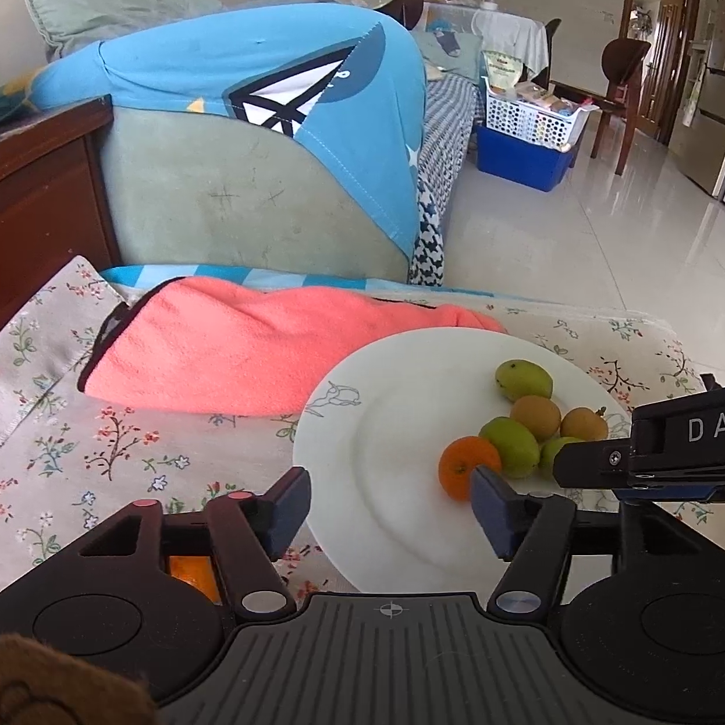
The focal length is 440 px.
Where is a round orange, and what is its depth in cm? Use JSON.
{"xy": [468, 452], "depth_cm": 20.6}
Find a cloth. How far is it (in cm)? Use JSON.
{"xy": [513, 35], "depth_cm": 170.1}
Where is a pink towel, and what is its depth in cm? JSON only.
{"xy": [203, 345], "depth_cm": 26.0}
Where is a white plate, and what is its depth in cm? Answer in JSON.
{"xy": [374, 432], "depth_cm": 24.1}
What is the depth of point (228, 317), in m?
0.273
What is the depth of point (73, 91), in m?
0.280
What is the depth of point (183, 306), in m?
0.275
